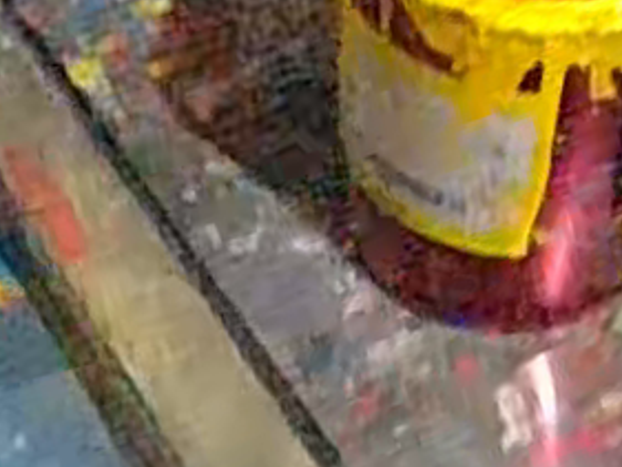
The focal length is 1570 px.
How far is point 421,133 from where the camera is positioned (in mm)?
447

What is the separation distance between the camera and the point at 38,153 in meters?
0.484

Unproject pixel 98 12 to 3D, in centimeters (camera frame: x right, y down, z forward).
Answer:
(-7.6, -8.0, 57.3)

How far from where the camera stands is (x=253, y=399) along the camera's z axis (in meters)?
0.430

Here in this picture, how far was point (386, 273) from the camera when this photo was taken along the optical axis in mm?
503

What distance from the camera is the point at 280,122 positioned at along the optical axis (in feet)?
1.756

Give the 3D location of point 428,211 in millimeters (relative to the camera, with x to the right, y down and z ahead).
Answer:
(34, -6, 450)

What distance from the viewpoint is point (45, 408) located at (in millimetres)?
470

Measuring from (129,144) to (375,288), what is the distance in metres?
0.102

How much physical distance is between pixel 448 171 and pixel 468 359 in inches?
2.63

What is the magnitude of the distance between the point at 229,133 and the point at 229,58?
33mm

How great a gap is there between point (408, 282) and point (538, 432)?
6.7 cm

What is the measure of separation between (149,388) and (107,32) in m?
0.180

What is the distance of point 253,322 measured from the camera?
49.4 centimetres

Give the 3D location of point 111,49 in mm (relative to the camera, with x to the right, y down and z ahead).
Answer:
(-69, -65, 559)

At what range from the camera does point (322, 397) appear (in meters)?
0.473

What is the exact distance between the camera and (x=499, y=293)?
1.612 feet

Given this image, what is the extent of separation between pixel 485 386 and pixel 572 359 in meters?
0.028
